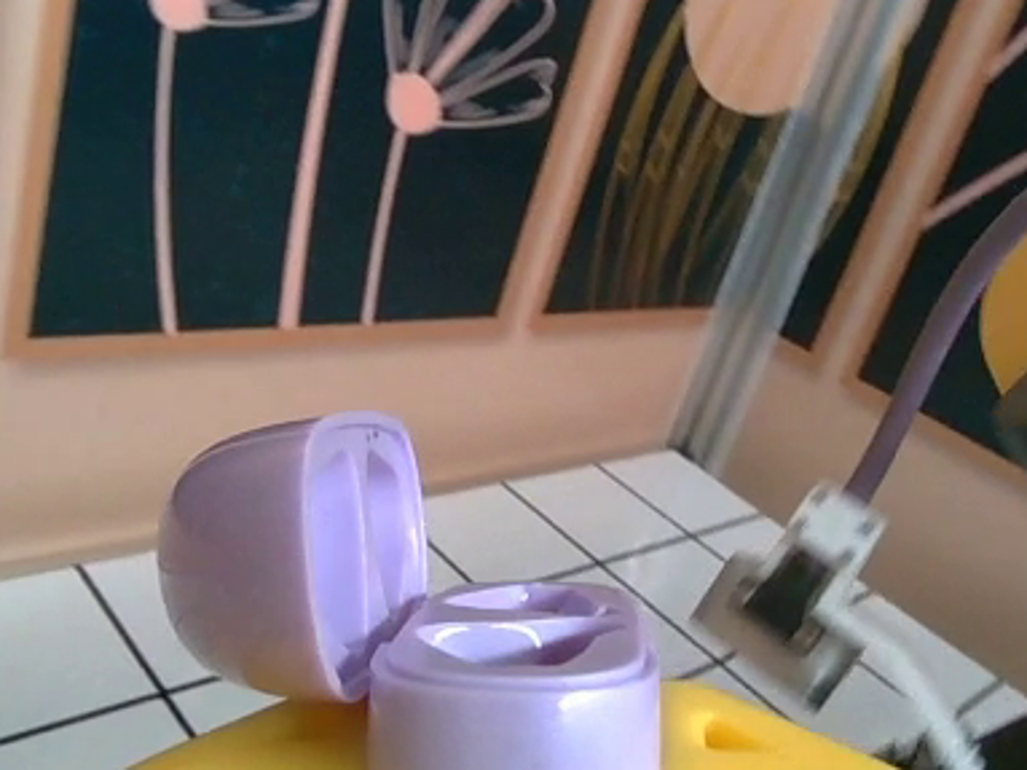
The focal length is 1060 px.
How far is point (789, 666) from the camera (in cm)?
27.3
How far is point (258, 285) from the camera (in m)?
0.571
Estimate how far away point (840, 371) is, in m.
0.850
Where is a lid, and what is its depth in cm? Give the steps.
Position in the image: (290, 535)
Edges: (285, 425), (300, 696)
Size in pixels = sqrt((300 - 285)**2 + (696 - 425)**2) = 271 px
Physical size ~ 2.0 cm
Depth = focal length * physical size / size in pixels = 1060 * 2.0 / 271 = 7.8 cm
